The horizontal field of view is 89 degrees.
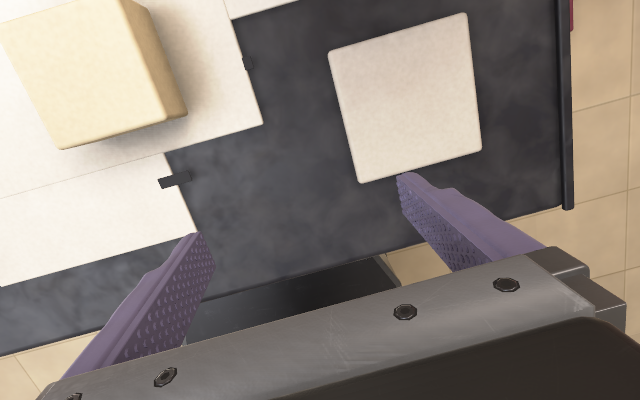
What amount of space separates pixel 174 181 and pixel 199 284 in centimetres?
22.3

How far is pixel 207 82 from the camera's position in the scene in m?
0.33

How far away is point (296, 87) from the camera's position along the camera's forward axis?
0.34 metres

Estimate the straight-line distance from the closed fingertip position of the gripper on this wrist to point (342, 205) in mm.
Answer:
196

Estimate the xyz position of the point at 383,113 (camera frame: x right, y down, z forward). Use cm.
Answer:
(6.5, -8.9, 33.8)

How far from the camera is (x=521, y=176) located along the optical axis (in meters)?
0.38

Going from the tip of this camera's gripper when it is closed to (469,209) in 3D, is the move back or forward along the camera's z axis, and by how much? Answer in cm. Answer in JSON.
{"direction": "back", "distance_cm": 6.5}

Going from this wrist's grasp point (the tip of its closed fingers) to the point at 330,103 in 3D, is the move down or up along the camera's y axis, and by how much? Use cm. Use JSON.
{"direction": "up", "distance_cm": 11.3}

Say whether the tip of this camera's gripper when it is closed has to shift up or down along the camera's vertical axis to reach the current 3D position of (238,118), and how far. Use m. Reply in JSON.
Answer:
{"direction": "up", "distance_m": 0.096}

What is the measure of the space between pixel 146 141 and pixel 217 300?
0.56 meters

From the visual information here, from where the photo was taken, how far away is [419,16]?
1.055ft

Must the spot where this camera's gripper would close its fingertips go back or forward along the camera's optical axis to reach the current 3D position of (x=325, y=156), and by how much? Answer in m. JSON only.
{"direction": "forward", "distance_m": 0.174}

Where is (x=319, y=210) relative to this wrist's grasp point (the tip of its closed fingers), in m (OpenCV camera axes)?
(0.009, -0.001, 0.193)

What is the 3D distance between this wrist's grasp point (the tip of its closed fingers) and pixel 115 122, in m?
0.20

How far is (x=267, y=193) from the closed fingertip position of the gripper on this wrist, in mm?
191

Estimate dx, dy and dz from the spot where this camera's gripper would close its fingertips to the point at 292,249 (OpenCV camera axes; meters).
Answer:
(-0.024, 0.046, 0.206)

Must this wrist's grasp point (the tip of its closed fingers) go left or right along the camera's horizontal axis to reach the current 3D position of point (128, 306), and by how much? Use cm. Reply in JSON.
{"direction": "left", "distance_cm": 6.1}

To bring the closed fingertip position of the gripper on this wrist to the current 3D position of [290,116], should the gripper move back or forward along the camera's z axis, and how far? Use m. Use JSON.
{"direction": "forward", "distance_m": 0.159}

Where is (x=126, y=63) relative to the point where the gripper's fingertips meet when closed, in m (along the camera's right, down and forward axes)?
(-0.144, -0.121, 0.076)

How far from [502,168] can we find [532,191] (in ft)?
0.16
